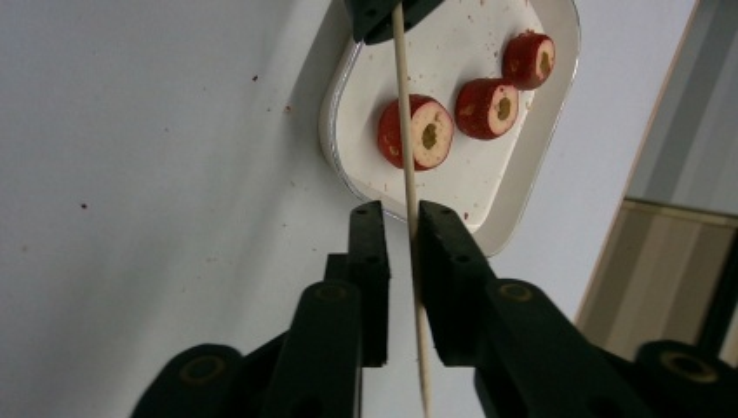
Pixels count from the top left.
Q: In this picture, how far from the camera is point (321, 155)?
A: Looks like 14.5 centimeters.
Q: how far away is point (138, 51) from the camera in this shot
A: Estimated at 9.9 centimeters.
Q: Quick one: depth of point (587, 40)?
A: Depth: 27.3 centimeters.
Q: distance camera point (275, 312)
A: About 14.8 centimeters from the camera.
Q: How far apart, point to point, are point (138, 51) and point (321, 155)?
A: About 6.6 centimeters, straight-line.
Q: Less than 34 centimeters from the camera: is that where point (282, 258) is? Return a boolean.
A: true
